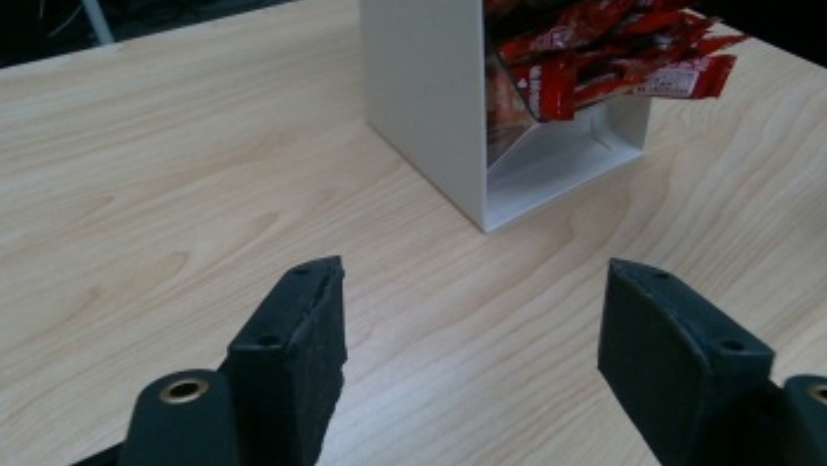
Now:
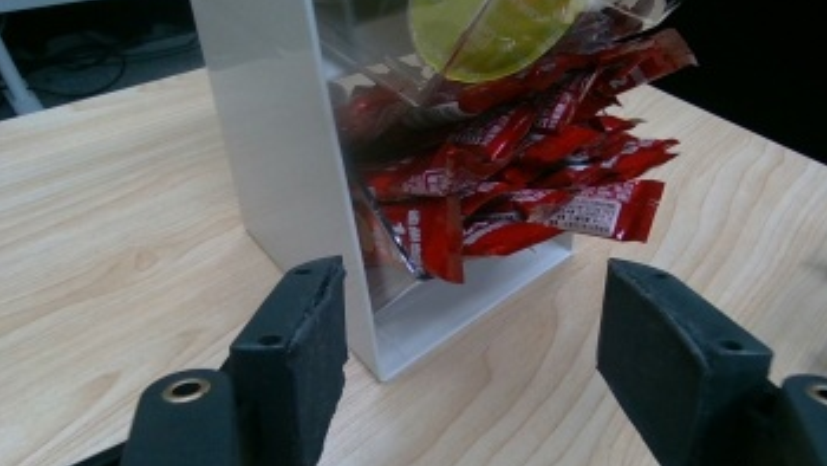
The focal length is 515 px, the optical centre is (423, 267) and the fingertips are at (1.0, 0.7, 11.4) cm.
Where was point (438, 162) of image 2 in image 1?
[562, 21]
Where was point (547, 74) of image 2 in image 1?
out of view
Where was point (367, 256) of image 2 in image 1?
[490, 115]
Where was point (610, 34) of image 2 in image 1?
out of view
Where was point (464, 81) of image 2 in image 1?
out of view
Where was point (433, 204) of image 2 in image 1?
[553, 60]
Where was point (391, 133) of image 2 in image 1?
[519, 10]
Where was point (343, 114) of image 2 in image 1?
out of view
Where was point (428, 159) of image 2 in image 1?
[552, 23]
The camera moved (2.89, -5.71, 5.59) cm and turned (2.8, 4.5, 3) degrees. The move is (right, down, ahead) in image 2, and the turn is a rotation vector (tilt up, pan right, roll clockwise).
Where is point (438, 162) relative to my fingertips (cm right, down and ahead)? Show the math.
Match in image 1: (562, 21)
Lens distortion: small
With the camera's turn undone = (562, 21) rotated by (-2.8, -4.5, -3) degrees = (505, 49)
Parallax in y = 49 - 162 = -113 px
Pixels from centre = 49 - 267 = -218 px
Depth = (focal length * move down - pixels from centre * move ahead) / parallax = (515 * (-5.71) - (-218) * 5.59) / (-113) = (-2940.65 - (-1218.62)) / (-113) = -1722.03 / (-113) = 15.2 cm
Right of the camera = (x - centre x) * depth / focal length = (438 - 423) * 15.2 / 515 = 0.4 cm
Down from the camera = (y - centre y) * depth / focal length = (162 - 267) * 15.2 / 515 = -3.1 cm
From the fingertips = (right, down, depth) - fingertips = (0.4, -3.1, 15.2) - (1.0, 0.7, 11.4) = (-0.6, -3.8, 3.8) cm
Is that point where the fingertips would close? no
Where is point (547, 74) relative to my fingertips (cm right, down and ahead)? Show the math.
Match in image 1: out of view, so can't triangulate
Depth by eye: about 15.8 cm
Right of the camera = (x - centre x) * depth / focal length = (547 - 423) * 15.8 / 515 = 3.8 cm
Down from the camera = (y - centre y) * depth / focal length = (74 - 267) * 15.8 / 515 = -5.9 cm
From the fingertips = (right, down, depth) - fingertips = (3.8, -5.9, 15.8) - (1.0, 0.7, 11.4) = (2.8, -6.6, 4.4) cm
Is that point where the fingertips would close? no
